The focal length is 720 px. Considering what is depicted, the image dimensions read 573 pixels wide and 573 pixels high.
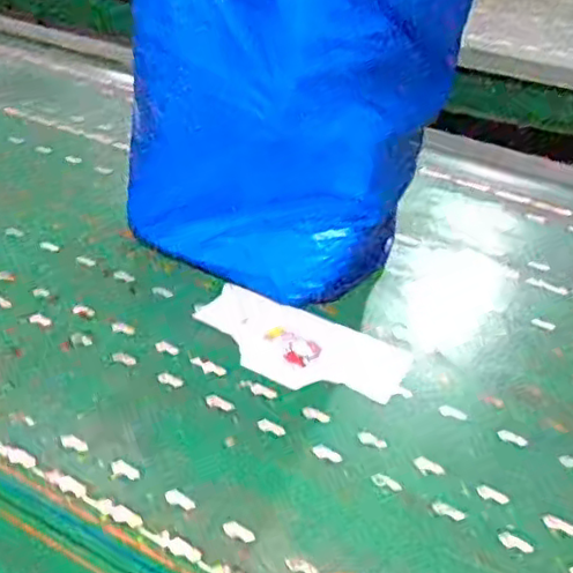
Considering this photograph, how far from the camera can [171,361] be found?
0.998 meters

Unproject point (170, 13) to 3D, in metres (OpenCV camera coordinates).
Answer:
(-0.171, -0.399, 1.048)

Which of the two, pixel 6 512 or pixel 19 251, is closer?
pixel 6 512

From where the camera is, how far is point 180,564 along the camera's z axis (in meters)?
0.753

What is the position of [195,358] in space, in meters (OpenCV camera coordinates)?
(-0.129, 0.102, 1.010)

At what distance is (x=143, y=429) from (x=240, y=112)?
46.4 centimetres

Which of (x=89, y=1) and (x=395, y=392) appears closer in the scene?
(x=395, y=392)

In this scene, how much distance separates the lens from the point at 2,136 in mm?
1541

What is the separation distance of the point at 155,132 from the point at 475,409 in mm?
630

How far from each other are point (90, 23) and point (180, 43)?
130.1cm

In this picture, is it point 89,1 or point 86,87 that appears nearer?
point 86,87

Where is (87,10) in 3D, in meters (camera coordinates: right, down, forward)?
(-0.632, -0.871, 2.244)

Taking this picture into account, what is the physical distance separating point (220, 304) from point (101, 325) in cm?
18.2

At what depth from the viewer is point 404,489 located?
0.870 m

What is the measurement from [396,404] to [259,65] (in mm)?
492

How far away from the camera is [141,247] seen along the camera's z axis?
1.200 meters

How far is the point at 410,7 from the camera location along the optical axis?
1.029 metres

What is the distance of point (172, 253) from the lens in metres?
1.157

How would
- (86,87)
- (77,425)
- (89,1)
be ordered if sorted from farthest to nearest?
(89,1) → (86,87) → (77,425)

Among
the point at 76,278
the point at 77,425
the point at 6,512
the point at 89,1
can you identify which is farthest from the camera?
the point at 89,1

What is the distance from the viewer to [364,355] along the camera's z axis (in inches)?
40.72

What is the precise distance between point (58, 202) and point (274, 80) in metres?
0.554

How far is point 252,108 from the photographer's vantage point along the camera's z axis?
1021 mm
